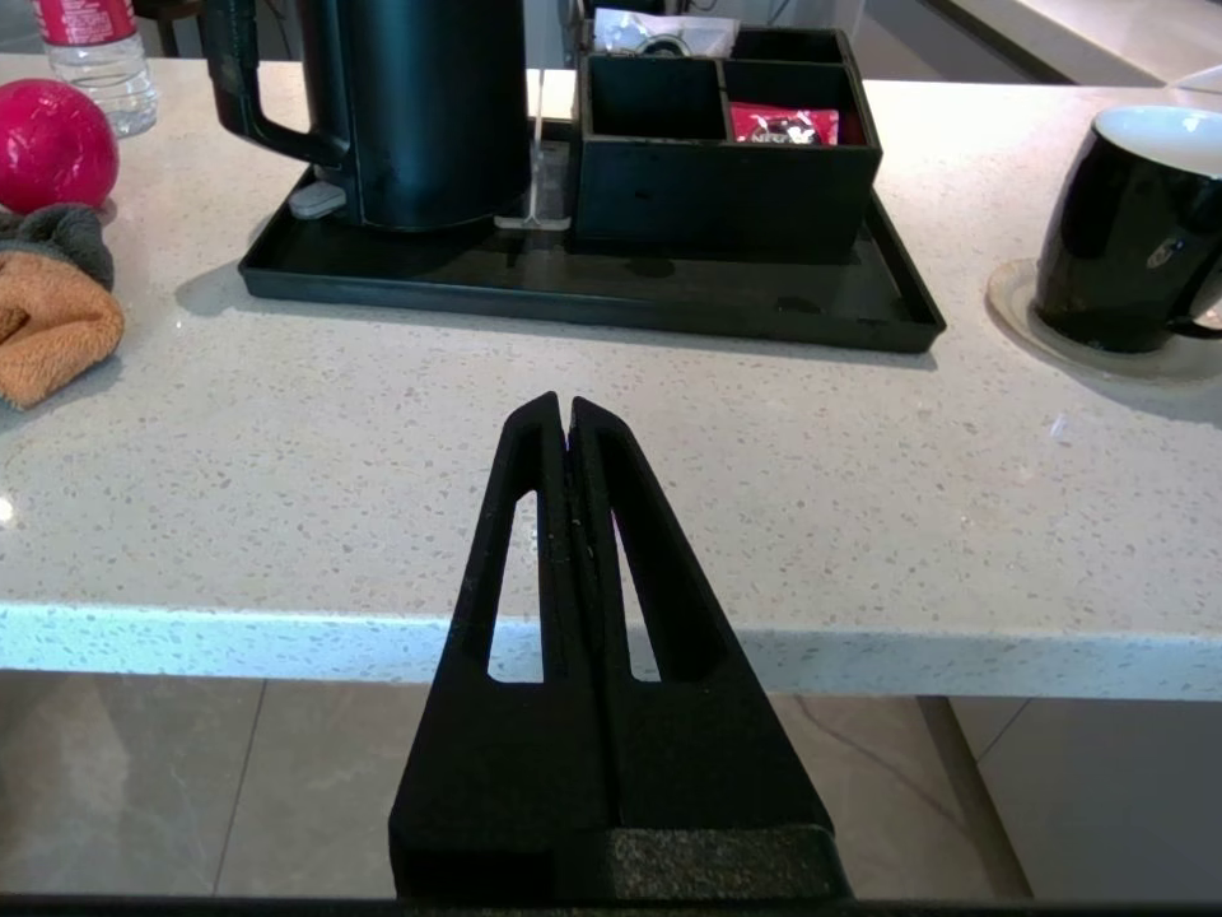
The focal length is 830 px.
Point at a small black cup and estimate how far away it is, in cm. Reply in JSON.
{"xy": [1185, 192], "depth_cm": 35.4}
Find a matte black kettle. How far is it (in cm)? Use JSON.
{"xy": [416, 138], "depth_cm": 44.7}
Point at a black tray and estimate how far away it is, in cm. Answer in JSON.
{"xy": [852, 301], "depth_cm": 44.7}
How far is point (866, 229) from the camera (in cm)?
50.9
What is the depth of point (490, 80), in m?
0.442
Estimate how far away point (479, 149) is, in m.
0.461
